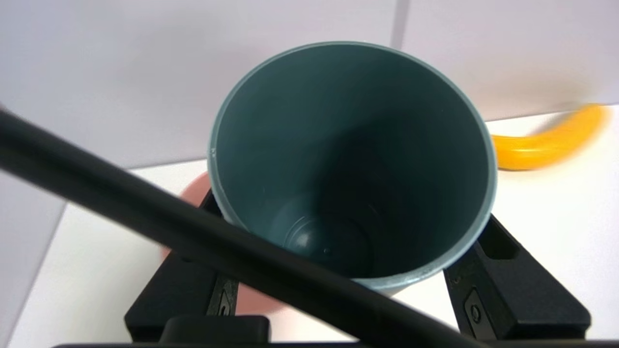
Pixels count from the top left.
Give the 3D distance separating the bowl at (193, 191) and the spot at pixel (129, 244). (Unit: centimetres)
10.7 cm
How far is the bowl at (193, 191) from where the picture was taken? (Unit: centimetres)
31.5 cm
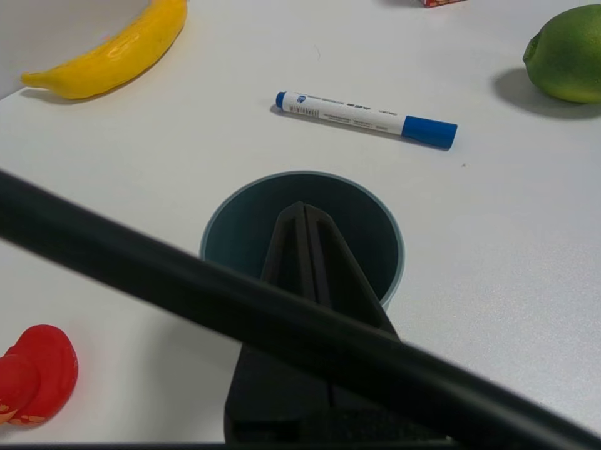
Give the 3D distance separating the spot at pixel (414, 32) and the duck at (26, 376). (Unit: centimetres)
42.1 cm
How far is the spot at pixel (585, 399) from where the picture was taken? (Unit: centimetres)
20.8 cm
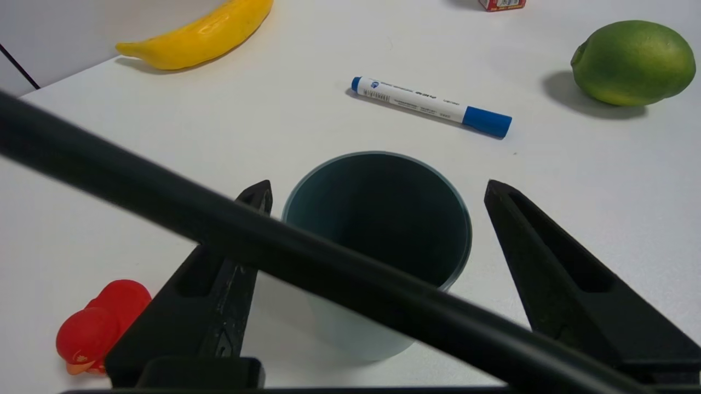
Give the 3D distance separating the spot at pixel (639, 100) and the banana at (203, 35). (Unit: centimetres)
40.1 cm
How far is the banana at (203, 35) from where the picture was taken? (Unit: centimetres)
35.0 cm
